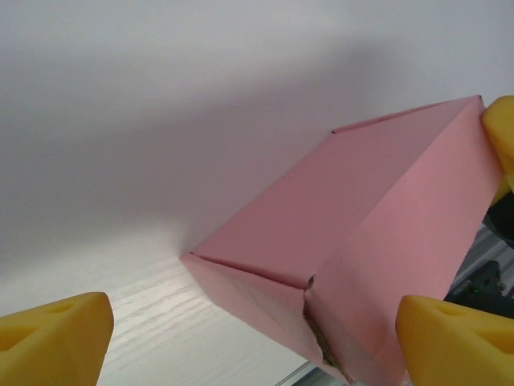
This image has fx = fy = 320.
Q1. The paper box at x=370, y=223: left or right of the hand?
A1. right

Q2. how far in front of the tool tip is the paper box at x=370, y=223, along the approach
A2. 1 in

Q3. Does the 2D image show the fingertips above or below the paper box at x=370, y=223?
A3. below

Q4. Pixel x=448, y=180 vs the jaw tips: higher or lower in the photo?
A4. higher

